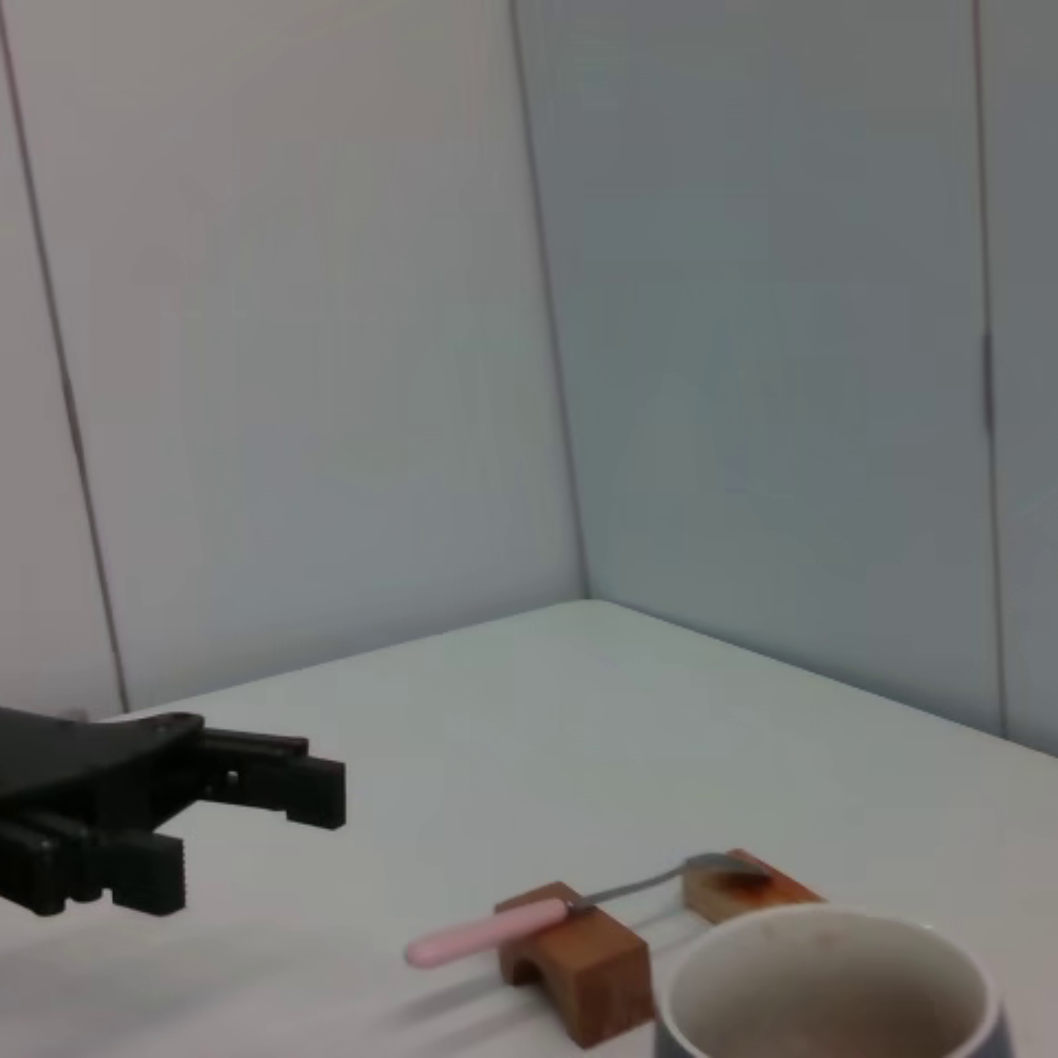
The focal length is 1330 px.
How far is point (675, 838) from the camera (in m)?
0.600
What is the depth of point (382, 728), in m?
0.778
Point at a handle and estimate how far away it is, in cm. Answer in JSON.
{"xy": [483, 935], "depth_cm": 45.7}
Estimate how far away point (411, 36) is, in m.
0.892
